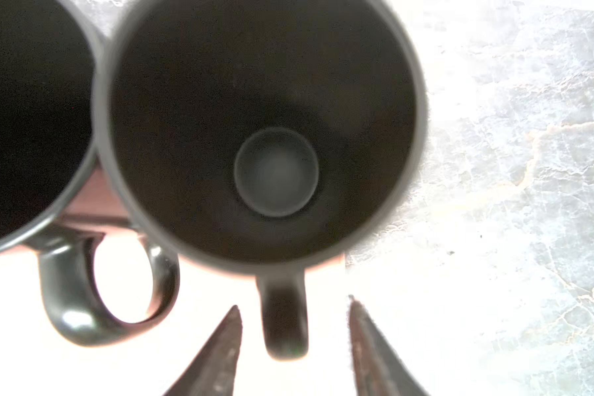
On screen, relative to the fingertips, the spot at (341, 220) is higher.
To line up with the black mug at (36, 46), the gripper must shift left.
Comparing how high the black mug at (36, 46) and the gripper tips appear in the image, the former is higher.
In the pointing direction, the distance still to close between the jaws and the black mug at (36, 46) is 3 cm.
